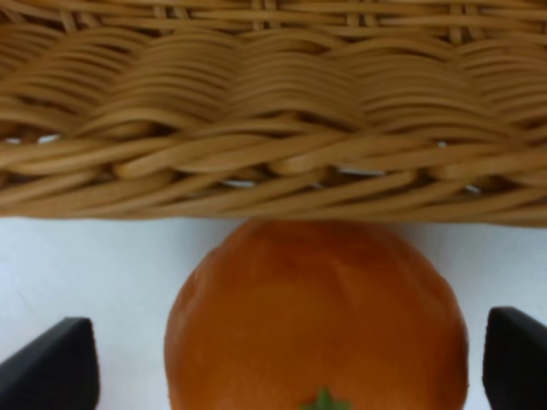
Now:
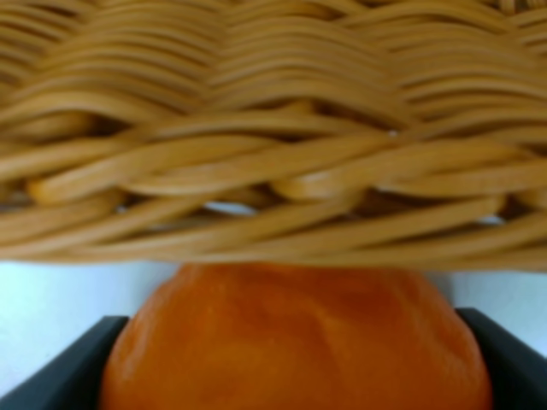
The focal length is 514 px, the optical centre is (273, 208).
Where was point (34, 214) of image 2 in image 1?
[118, 185]
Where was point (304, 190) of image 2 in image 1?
[288, 168]
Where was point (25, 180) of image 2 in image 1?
[111, 164]
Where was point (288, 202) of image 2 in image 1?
[278, 176]
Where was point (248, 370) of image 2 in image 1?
[254, 307]
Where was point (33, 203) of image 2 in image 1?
[117, 178]
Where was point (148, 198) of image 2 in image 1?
[190, 174]
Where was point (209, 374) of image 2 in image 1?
[226, 312]
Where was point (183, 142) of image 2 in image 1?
[210, 139]
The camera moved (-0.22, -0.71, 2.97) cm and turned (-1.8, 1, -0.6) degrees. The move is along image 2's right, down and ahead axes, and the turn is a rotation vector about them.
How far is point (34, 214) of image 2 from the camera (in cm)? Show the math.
In image 1: (118, 185)
Lens distortion: small
With the camera's turn undone = (118, 185) rotated by (1.8, -1, 0.6) degrees = (108, 167)
Shift in x = 108 - 34 = 74 px
Pixels from centre = 108 - 273 = -165 px
Depth = (focal length * move right - pixels from centre * move ahead) / shift = (514 * (-0.22) - (-165) * 2.97) / 74 = (-113.08 - (-490.05)) / 74 = 376.97 / 74 = 5.1 cm
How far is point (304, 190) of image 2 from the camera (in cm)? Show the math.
In image 1: (288, 168)
Lens distortion: small
With the camera's turn undone = (288, 168) rotated by (1.8, -1, 0.6) degrees = (280, 152)
Shift in y = 152 - 190 = -38 px
Pixels from centre = 152 - 208 = -56 px
Depth = (focal length * move down - pixels from centre * move ahead) / shift = (514 * (-0.71) - (-56) * 2.97) / (-38) = (-364.94 - (-166.32)) / (-38) = -198.62 / (-38) = 5.2 cm
